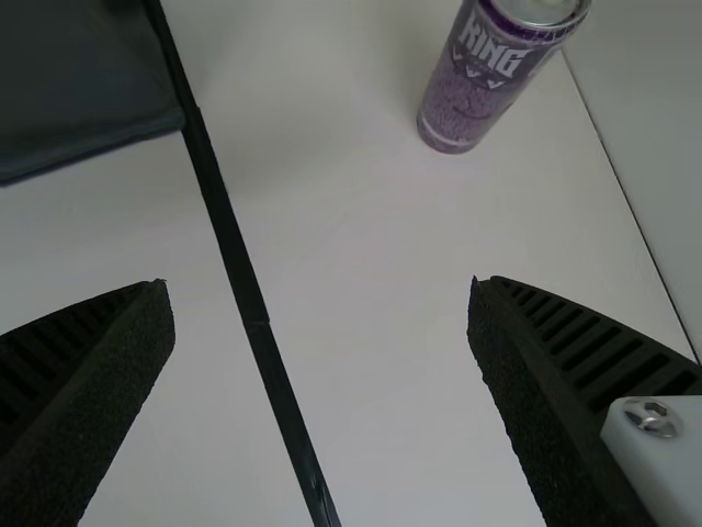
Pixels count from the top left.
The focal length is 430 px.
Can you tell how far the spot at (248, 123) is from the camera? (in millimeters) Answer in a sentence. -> From the lens, the spot at (248, 123) is about 330 millimeters away.
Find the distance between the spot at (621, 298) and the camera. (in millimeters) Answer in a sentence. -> The estimated depth of the spot at (621, 298) from the camera is 327 millimeters.
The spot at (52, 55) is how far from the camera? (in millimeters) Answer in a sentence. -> The estimated depth of the spot at (52, 55) from the camera is 237 millimeters.
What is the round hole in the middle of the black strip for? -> The black strip has no round hole in its middle; it just runs unbroken by any hole across the white surface.
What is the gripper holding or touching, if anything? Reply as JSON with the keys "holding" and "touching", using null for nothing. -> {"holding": null, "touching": null}
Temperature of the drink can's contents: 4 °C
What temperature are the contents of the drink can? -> The contents of the drink can are at 4 °C.
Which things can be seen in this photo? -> A purple can, a black strip, a dark flat object at the top left and two black gripper fingers are seen on or above a white surface.
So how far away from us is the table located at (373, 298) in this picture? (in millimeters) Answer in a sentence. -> The table located at (373, 298) sits 319 millimeters from the camera.
